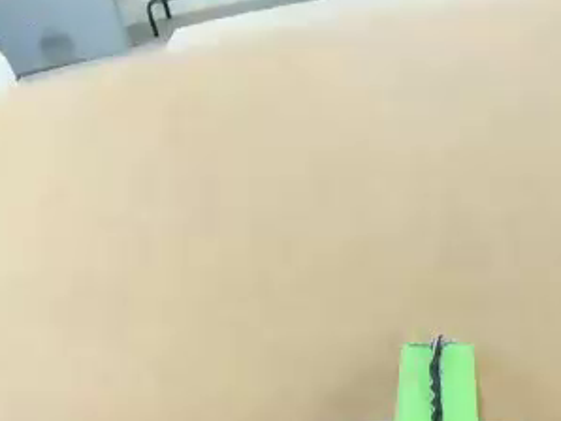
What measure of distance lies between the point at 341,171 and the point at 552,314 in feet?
0.209

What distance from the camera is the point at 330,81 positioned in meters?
0.174

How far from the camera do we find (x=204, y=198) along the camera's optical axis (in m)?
0.177

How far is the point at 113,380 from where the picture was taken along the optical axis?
0.586 ft

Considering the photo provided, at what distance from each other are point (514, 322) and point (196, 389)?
0.271 ft

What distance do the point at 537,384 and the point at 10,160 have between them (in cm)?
15.9

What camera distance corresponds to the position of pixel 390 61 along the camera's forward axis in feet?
0.560

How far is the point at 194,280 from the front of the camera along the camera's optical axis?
17.6 cm

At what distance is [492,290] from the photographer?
160 millimetres

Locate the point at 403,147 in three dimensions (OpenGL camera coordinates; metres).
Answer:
(0.031, 0.016, -0.168)

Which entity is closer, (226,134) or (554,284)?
(554,284)

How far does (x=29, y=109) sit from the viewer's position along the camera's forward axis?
19.3cm

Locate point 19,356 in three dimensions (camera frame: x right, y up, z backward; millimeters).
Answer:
(-77, -42, -187)

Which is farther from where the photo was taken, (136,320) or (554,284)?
(136,320)

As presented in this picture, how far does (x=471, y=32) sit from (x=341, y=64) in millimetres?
35

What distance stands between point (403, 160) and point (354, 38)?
0.115 feet

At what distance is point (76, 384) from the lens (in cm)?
18.1

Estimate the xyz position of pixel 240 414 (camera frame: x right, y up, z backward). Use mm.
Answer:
(-11, -52, -169)

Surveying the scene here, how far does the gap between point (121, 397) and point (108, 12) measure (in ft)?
13.177

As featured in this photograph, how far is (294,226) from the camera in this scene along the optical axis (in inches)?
6.74
